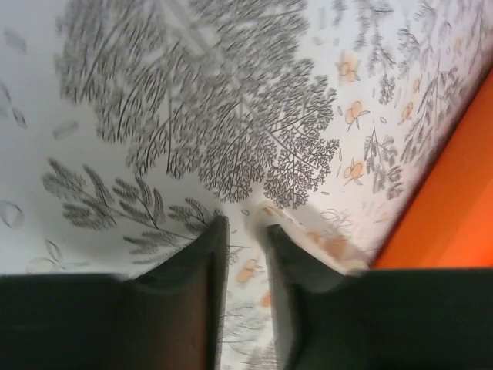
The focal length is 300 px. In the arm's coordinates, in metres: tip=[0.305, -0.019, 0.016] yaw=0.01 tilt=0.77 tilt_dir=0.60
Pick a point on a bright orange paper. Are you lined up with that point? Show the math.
Bright orange paper: pixel (445, 229)
Going straight down, the gripper lands at: (234, 215)
Error right in the image ≈ 0.202 m
Error up in the image ≈ -0.076 m
Image right, in the arm's axes = (cos(yaw), sin(yaw)) = (cos(0.01), sin(0.01)) = (1.000, 0.010)
Image up, in the arm's axes = (-sin(yaw), cos(yaw)) = (-0.010, 1.000)
Move = error right × image right + error up × image up = 0.202 × (1.000, 0.010) + (-0.076) × (-0.010, 1.000) = (0.203, -0.074) m
Target = tip + move = (0.305, -0.019) + (0.203, -0.074) = (0.508, -0.093) m
Length of the move = √(0.203² + (-0.074)²) = 0.216 m
Lined up (within 0.02 m)? 0.216 ≥ 0.02, so no
